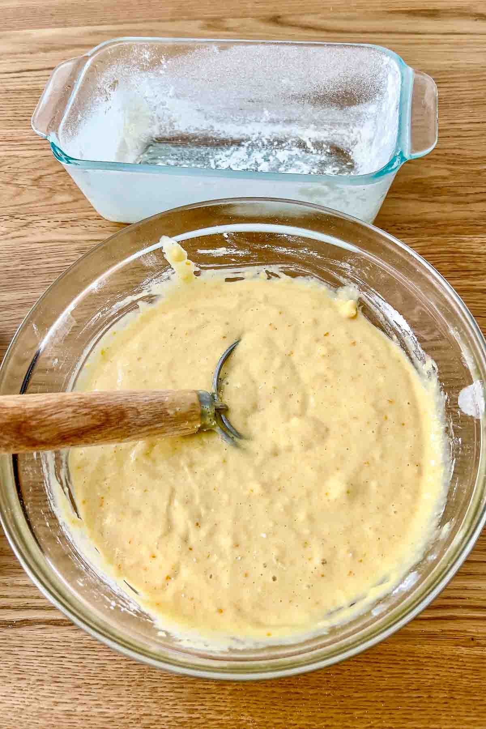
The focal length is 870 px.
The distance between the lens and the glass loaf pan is 0.634 meters.
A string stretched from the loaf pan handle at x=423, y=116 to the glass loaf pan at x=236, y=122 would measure 0.150 meters.
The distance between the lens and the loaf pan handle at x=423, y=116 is 0.543 meters.
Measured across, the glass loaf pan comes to 0.108 meters.
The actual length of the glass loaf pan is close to 0.281 meters.
